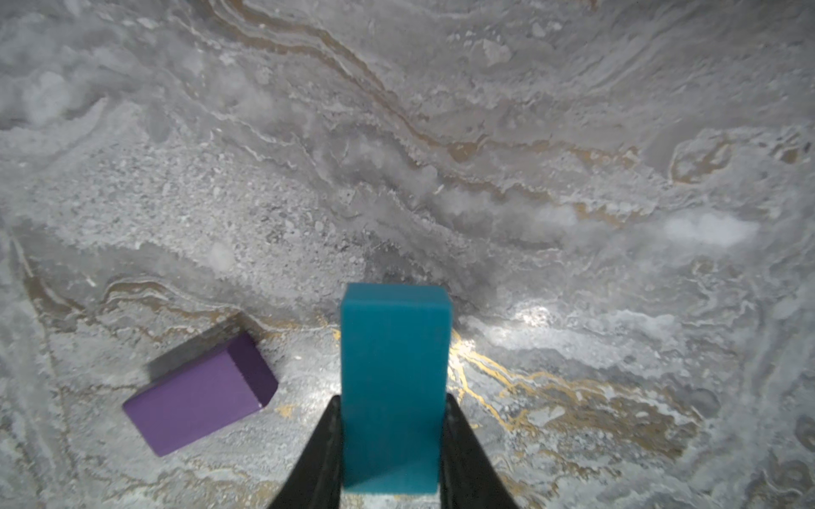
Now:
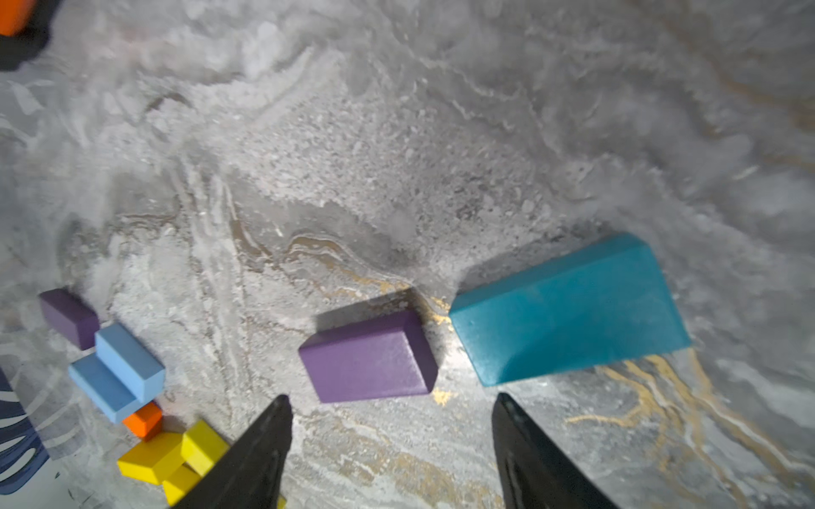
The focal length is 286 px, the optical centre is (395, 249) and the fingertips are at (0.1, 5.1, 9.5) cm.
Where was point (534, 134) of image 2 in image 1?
[311, 170]
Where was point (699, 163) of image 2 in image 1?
[414, 184]
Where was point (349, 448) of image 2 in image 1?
[207, 502]
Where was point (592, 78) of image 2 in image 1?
[340, 130]
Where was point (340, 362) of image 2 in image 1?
[172, 404]
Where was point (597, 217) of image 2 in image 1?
[366, 229]
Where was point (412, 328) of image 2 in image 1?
[243, 350]
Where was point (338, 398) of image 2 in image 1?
[176, 445]
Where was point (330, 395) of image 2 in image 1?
[166, 445]
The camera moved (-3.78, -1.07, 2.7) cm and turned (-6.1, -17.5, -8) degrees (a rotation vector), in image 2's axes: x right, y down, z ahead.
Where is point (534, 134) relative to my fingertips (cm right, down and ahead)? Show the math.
Match in image 1: (311, 170)
Lens distortion: small
Corrected for the turn = (311, 170) rotated by (6.1, 17.5, 8) degrees = (413, 134)
Disparity in x = 413 − 534 = -121 px
Pixels from centre = 413 − 395 = 18 px
Depth = (focal length × move right − pixels from centre × move ahead) ÷ disparity = (286 × (-3.78) − 18 × 2.7) ÷ (-121) = (-1081.08 − 48.6) ÷ (-121) = -1129.68 ÷ (-121) = 9.3 cm
Right of the camera ≈ 4.5 cm
Down from the camera ≈ -3.5 cm
From the fingertips = (right, down, depth) − fingertips = (4.5, -3.5, 9.3) − (0.1, 5.1, 9.5) = (4.4, -8.6, -0.2) cm
Between the fingers? no
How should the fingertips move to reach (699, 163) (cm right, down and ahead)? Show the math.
Match in image 1: (414, 184)
Lens distortion: small
Corrected for the turn = (414, 184) rotated by (6.1, 17.5, 8) degrees = (521, 155)
Disparity in x = 521 − 699 = -178 px
Pixels from centre = 521 − 395 = 126 px
Depth = (focal length × move right − pixels from centre × move ahead) ÷ disparity = (286 × (-3.78) − 126 × 2.7) ÷ (-178) = (-1081.08 − 340.2) ÷ (-178) = -1421.28 ÷ (-178) = 8.0 cm
Right of the camera ≈ 8.5 cm
Down from the camera ≈ -2.2 cm
From the fingertips = (right, down, depth) − fingertips = (8.5, -2.2, 8.0) − (0.1, 5.1, 9.5) = (8.4, -7.3, -1.5) cm
Between the fingers? no
